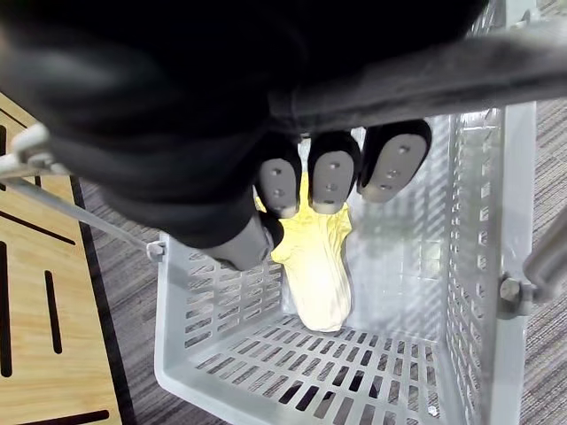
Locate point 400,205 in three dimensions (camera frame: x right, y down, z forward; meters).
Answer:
(0.143, -0.020, 0.305)

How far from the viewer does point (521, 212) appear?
0.114m

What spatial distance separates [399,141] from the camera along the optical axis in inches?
3.03

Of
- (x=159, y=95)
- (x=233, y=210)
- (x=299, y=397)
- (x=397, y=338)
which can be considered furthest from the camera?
(x=397, y=338)

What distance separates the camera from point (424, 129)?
75mm

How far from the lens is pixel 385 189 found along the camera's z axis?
10.1 cm

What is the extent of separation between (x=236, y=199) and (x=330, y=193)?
43 mm

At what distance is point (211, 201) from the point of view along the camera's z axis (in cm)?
6.8

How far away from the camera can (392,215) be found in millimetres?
310

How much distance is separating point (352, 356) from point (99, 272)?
0.900 metres

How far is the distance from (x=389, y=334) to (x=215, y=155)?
31.7 cm

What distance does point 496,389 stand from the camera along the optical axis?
116mm

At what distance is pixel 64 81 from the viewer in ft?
0.134

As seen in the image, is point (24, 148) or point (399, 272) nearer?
point (24, 148)

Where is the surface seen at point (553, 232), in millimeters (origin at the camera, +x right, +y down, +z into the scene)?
(78, 3, 74)

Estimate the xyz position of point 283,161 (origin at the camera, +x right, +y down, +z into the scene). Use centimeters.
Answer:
(0.2, -1.9, 8.3)

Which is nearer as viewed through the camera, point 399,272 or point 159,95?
point 159,95

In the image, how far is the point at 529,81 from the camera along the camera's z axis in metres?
0.044

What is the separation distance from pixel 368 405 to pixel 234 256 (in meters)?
0.188

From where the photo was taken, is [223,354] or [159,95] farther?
[223,354]

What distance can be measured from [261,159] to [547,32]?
0.210 feet

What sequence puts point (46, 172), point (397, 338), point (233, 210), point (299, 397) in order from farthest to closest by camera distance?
point (397, 338)
point (299, 397)
point (46, 172)
point (233, 210)

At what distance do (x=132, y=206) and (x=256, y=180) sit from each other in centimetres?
4.0
